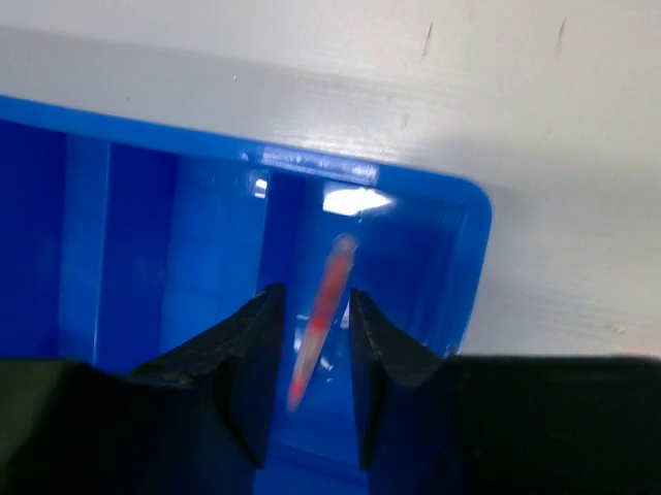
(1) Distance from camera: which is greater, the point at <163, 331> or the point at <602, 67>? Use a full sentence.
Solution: Measured from the camera, the farther of the point at <163, 331> and the point at <602, 67> is the point at <163, 331>.
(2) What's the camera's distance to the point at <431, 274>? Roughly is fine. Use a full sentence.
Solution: In this image, the depth of the point at <431, 274> is roughly 23 cm.
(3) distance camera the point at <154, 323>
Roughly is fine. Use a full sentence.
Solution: The depth of the point at <154, 323> is 26 cm.
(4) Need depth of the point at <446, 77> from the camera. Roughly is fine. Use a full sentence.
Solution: The point at <446, 77> has a depth from the camera of 21 cm.
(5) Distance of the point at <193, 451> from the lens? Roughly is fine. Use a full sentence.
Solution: The camera sees the point at <193, 451> at a depth of 6 cm.
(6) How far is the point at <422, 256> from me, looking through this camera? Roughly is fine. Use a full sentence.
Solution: The depth of the point at <422, 256> is 23 cm.
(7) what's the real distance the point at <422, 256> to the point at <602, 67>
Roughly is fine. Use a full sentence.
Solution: The point at <422, 256> and the point at <602, 67> sit about 13 cm from each other.
